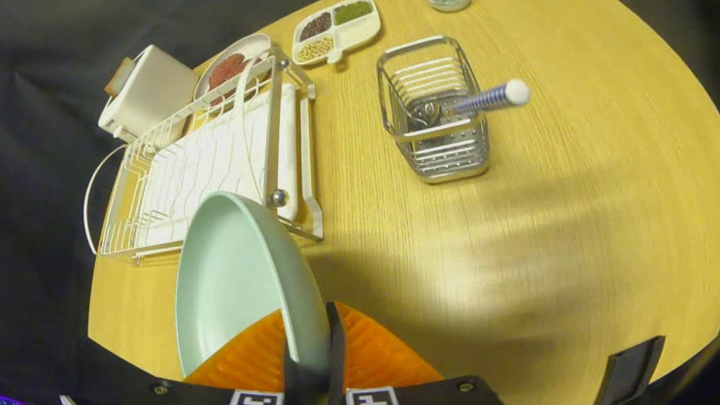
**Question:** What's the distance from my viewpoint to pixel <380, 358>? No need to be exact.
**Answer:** 4 in

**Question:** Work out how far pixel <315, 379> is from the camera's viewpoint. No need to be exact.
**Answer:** 4 in

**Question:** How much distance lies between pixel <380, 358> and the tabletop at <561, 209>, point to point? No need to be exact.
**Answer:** 9 in

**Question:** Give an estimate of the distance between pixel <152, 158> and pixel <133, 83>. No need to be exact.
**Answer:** 7 in

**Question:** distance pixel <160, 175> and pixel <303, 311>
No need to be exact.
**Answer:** 21 in

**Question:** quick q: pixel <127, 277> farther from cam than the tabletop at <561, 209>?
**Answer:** yep

